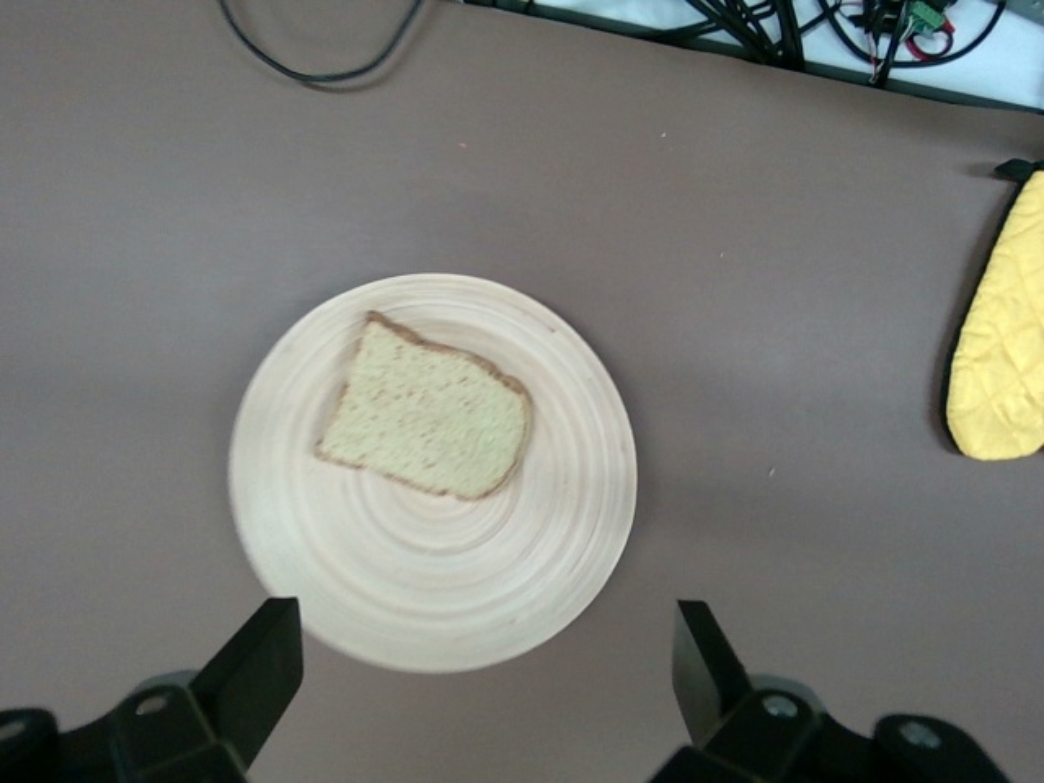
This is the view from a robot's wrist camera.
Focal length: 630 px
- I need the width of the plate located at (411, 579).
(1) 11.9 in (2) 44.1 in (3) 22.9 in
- 1
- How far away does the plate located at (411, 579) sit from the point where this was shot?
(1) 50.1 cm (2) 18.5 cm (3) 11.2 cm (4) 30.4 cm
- 1
